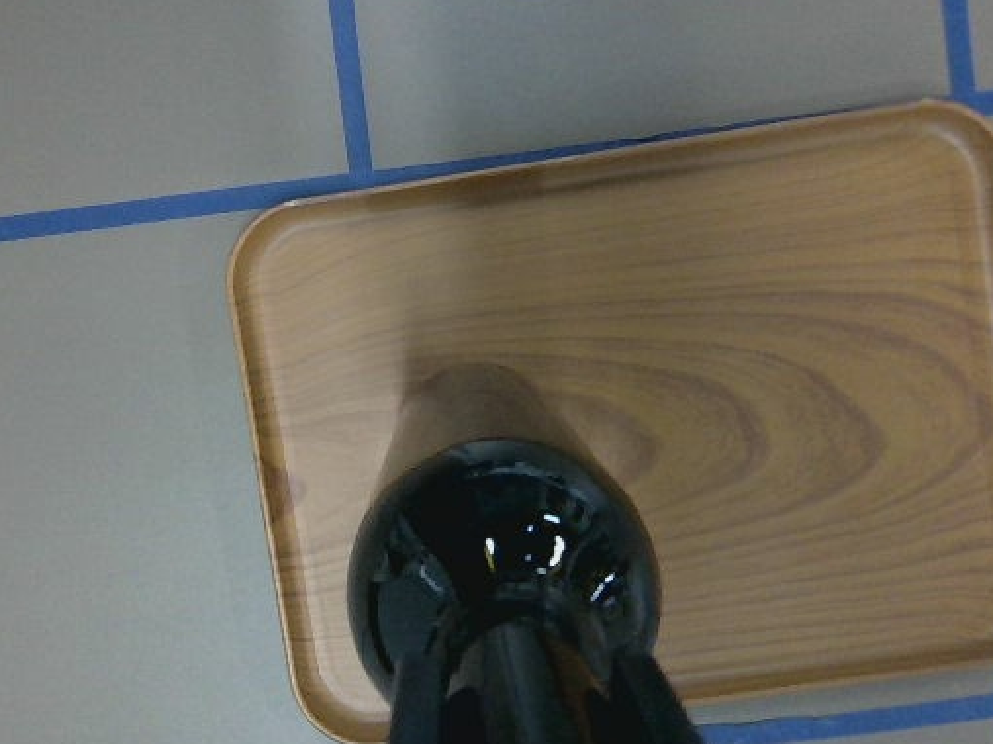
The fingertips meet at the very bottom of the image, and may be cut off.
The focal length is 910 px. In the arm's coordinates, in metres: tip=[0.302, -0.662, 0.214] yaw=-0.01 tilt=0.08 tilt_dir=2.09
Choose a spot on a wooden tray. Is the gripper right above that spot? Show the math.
Wooden tray: pixel (805, 363)
Going straight down, the gripper lands at: (527, 709)
Error right in the picture ≈ 0.119 m
Error up in the picture ≈ 0.058 m
Picture right, in the arm's axes = (cos(yaw), sin(yaw)) = (cos(-0.01), sin(-0.01)) = (1.000, -0.010)
Picture up, in the arm's axes = (-sin(yaw), cos(yaw)) = (0.010, 1.000)
Move = error right * picture right + error up * picture up = 0.119 * (1.000, -0.010) + 0.058 * (0.010, 1.000) = (0.120, 0.057) m
Target = tip + move = (0.302, -0.662) + (0.120, 0.057) = (0.422, -0.605) m
Length of the move = sqrt(0.120^2 + 0.057^2) = 0.133 m
Lined up (within 0.02 m)? 0.133 >= 0.02, so no
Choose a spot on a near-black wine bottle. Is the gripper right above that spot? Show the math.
Near-black wine bottle: pixel (502, 547)
Going straight down, the gripper lands at: (527, 709)
Error right in the picture ≈ -0.004 m
Error up in the picture ≈ 0.023 m
Picture right, in the arm's axes = (cos(yaw), sin(yaw)) = (cos(-0.01), sin(-0.01)) = (1.000, -0.010)
Picture up, in the arm's axes = (-sin(yaw), cos(yaw)) = (0.010, 1.000)
Move = error right * picture right + error up * picture up = -0.004 * (1.000, -0.010) + 0.023 * (0.010, 1.000) = (-0.004, 0.023) m
Target = tip + move = (0.302, -0.662) + (-0.004, 0.023) = (0.298, -0.639) m
Length of the move = sqrt((-0.004)^2 + 0.023^2) = 0.023 m
Lined up (within 0.02 m)? 0.023 >= 0.02, so no
